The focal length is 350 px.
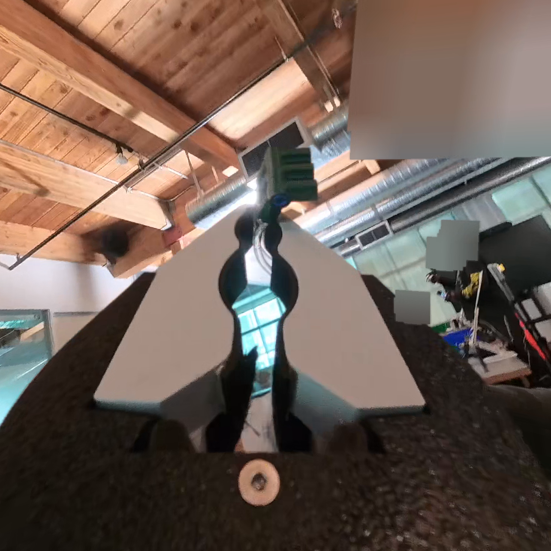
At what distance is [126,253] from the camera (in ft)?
15.874

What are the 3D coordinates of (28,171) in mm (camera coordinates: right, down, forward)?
(-2211, -937, 2874)

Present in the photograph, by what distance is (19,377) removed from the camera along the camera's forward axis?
138.80 inches

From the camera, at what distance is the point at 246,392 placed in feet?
0.466

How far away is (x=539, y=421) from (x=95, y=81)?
2.750m

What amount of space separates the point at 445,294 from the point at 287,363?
12.057 ft

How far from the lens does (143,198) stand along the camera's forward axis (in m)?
4.125

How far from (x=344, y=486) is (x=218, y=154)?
11.938 feet

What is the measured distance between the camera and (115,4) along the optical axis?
2.060m

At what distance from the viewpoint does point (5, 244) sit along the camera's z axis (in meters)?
3.667

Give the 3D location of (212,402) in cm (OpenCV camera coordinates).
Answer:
(-1.3, 2.5, 7.3)

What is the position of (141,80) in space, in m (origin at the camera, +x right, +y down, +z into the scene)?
(-1.122, -1.627, 2.657)

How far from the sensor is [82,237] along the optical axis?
15.063 feet

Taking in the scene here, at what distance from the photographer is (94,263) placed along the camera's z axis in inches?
182.93

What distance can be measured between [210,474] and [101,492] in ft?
0.050

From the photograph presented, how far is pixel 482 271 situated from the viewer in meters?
3.100
